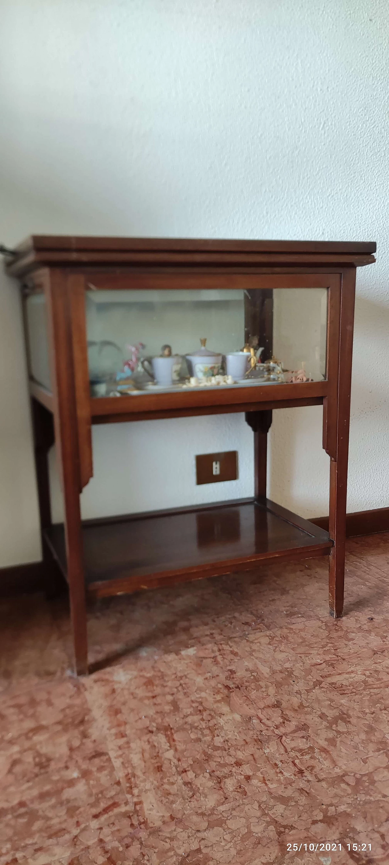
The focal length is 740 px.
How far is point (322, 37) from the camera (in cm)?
174.4
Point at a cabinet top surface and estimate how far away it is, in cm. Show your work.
Pixel: (182, 252)
Opposite edges: (16, 252), (372, 252)
Span in pixels = 372 - 16 = 356 px
Physical span ~ 62.2 cm
Depth = focal length * physical span / span in pixels = 740 * 62.2 / 356 = 129.3 cm
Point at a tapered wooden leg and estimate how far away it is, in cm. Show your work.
Pixel: (67, 457)
Opposite edges: (57, 270), (81, 671)
Span in pixels = sqrt((81 - 57)**2 + (671 - 270)**2) = 402 px
Physical span ~ 70.3 cm
Depth = focal length * physical span / span in pixels = 740 * 70.3 / 402 = 129.4 cm
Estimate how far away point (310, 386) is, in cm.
147.7
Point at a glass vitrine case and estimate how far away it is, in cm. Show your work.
Pixel: (184, 368)
Opposite edges: (84, 672), (219, 243)
Span in pixels = sqrt((219 - 84)**2 + (672 - 243)**2) = 450 px
Physical span ~ 86.1 cm
Depth = focal length * physical span / span in pixels = 740 * 86.1 / 450 = 141.6 cm
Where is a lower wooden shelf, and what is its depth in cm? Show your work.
Pixel: (187, 543)
Opposite edges: (57, 559), (327, 533)
Span in pixels = sqrt((327 - 57)**2 + (559 - 533)**2) = 271 px
Physical span ~ 58.1 cm
Depth = focal length * physical span / span in pixels = 740 * 58.1 / 271 = 158.6 cm
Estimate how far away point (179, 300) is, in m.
1.390
